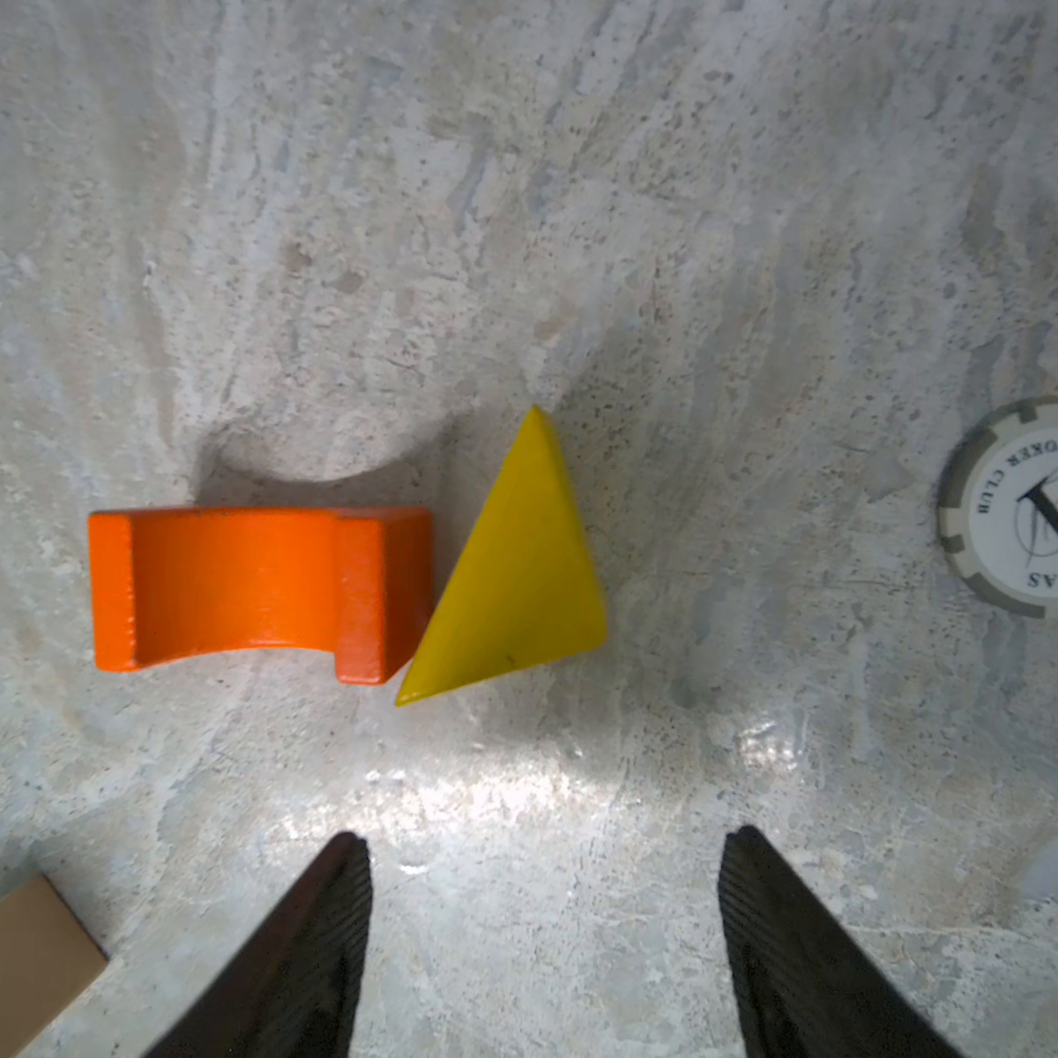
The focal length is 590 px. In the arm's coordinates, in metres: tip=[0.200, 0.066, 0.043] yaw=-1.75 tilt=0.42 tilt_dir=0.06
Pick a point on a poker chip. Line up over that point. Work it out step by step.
Poker chip: at (1054, 482)
Spot straight below the gripper: (548, 750)
Offset right in the picture ≈ 0.101 m
Offset up in the picture ≈ 0.058 m
Picture right, in the arm's axes = (cos(yaw), sin(yaw)) = (cos(-1.75), sin(-1.75)) = (-0.178, -0.984)
Picture up, in the arm's axes = (-sin(yaw), cos(yaw)) = (0.984, -0.178)
Move = offset right · picture right + offset up · picture up = 0.101 · (-0.178, -0.984) + 0.058 · (0.984, -0.178) = (0.039, -0.110) m
New position = tip + move = (0.200, 0.066) + (0.039, -0.110) = (0.239, -0.044) m
Length of the move = √(0.039² + (-0.110)²) = 0.117 m
Lined up before moving (within 0.02 m)? 0.117 ≥ 0.02, so no
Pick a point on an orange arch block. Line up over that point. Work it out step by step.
Orange arch block: at (208, 578)
Spot straight below the gripper: (548, 750)
Offset right in the picture ≈ -0.066 m
Offset up in the picture ≈ 0.040 m
Picture right, in the arm's axes = (cos(yaw), sin(yaw)) = (cos(-1.75), sin(-1.75)) = (-0.178, -0.984)
Picture up, in the arm's axes = (-sin(yaw), cos(yaw)) = (0.984, -0.178)
Move = offset right · picture right + offset up · picture up = -0.066 · (-0.178, -0.984) + 0.040 · (0.984, -0.178) = (0.051, 0.058) m
New position = tip + move = (0.200, 0.066) + (0.051, 0.058) = (0.251, 0.124) m
Length of the move = √(0.051² + 0.058²) = 0.077 m
Lined up before moving (within 0.02 m)? 0.077 ≥ 0.02, so no
